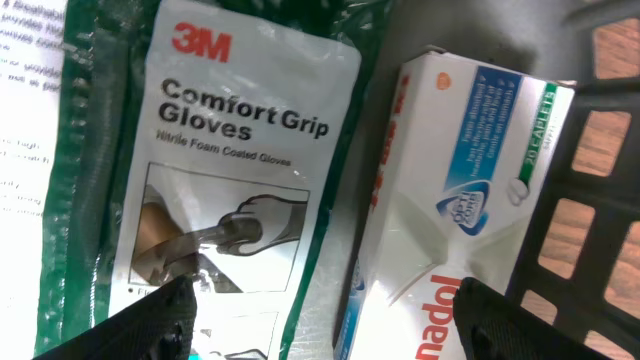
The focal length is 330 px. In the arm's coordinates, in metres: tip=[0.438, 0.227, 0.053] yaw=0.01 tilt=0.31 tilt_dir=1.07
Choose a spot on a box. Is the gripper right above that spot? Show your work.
Box: at (478, 114)
Spot straight below the gripper: (309, 260)
Gap right in the picture ≈ 0.047 m
Gap up in the picture ≈ 0.053 m
Picture right, in the arm's axes = (cos(yaw), sin(yaw)) = (cos(0.01), sin(0.01)) = (1.000, 0.010)
Picture up, in the arm's axes = (-sin(yaw), cos(yaw)) = (-0.010, 1.000)
Move = gap right × picture right + gap up × picture up = 0.047 × (1.000, 0.010) + 0.053 × (-0.010, 1.000) = (0.046, 0.053) m
Goal = tip + move = (0.438, 0.227) + (0.046, 0.053) = (0.484, 0.280) m
Distance to move = √(0.046² + 0.053²) = 0.070 m
Lined up (within 0.02 m)? 0.070 ≥ 0.02, so no
